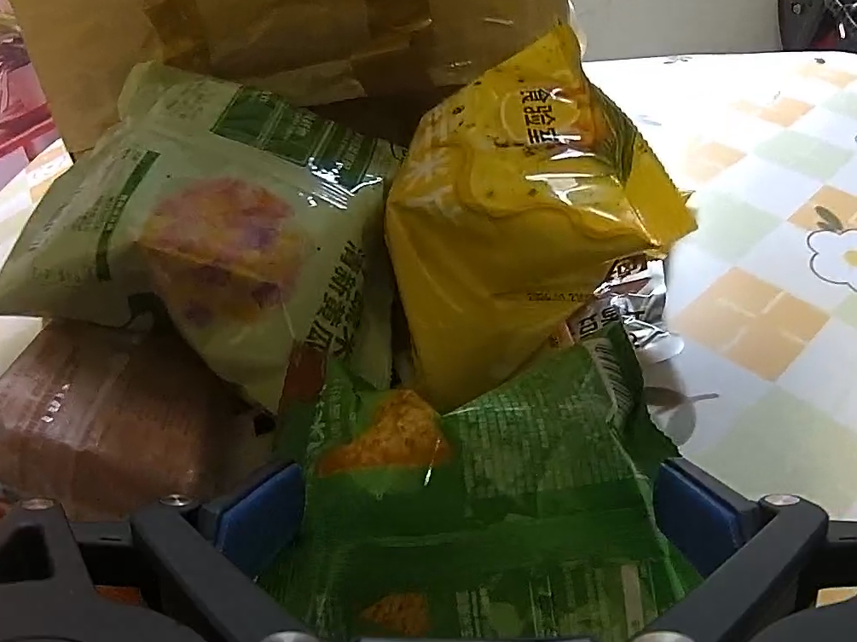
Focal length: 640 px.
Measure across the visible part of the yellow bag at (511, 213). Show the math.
Physical span: about 8.7 cm
Endpoints: (399, 294), (635, 125)
Apparent span = sqrt((635 - 399)^2 + (294 - 125)^2) = 290 px
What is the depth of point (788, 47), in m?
1.308
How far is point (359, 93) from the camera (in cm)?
27.5
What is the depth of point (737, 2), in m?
1.447
